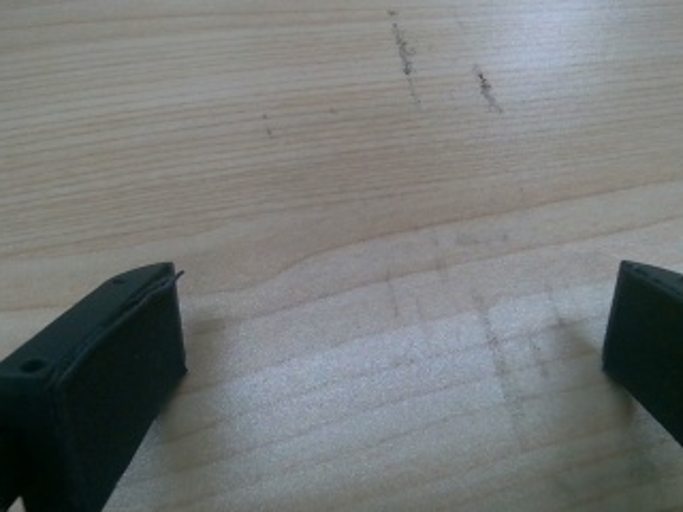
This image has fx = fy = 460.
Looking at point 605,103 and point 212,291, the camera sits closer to point 212,291.
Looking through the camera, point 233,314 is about 11 cm away.
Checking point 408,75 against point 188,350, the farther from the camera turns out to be point 408,75.
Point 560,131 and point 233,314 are 10 cm apart.
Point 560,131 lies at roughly 13 cm from the camera.
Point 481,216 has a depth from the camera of 12 cm.
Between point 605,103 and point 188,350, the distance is 13 cm.
